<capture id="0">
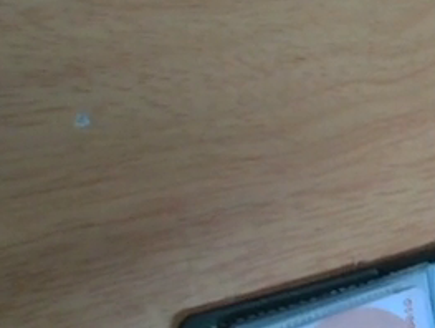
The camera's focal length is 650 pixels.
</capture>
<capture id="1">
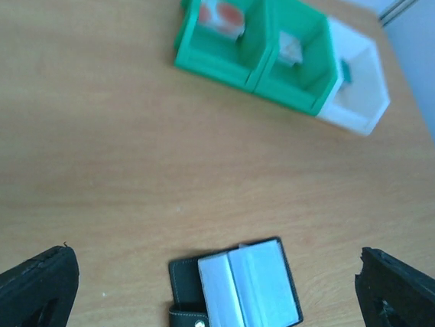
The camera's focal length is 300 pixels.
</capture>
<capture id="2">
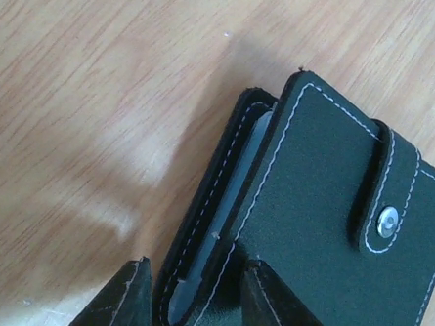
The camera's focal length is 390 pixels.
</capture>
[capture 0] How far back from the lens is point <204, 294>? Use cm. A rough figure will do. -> 15 centimeters.
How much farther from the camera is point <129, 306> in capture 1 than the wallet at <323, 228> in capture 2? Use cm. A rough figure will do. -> 18 centimeters.
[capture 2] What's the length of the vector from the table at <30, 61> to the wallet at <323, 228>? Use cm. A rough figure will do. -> 9 centimeters.
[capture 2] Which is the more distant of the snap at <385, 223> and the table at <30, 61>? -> The snap.
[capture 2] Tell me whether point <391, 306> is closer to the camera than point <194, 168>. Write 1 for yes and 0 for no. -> 0
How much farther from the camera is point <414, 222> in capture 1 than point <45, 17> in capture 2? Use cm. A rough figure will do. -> 47 centimeters.
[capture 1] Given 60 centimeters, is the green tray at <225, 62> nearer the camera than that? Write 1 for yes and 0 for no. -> 1
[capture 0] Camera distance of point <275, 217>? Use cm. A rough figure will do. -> 16 centimeters.
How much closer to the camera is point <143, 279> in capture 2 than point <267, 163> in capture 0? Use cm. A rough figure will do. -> 7 centimeters.
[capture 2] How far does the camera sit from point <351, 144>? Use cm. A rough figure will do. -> 11 centimeters.
